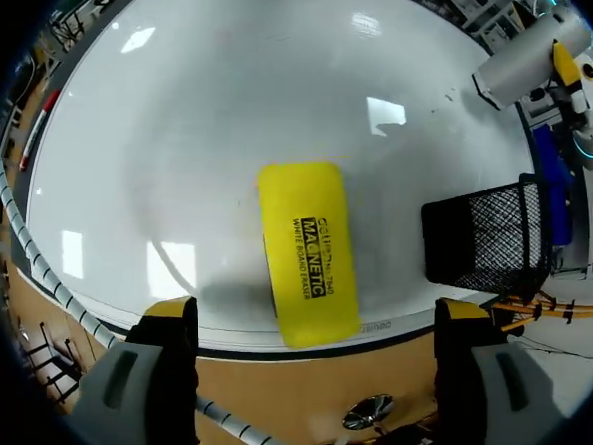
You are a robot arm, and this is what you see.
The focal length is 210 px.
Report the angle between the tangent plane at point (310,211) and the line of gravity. 89 degrees
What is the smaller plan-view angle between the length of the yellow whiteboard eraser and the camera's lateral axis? 83 degrees
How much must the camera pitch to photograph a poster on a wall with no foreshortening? 82 degrees
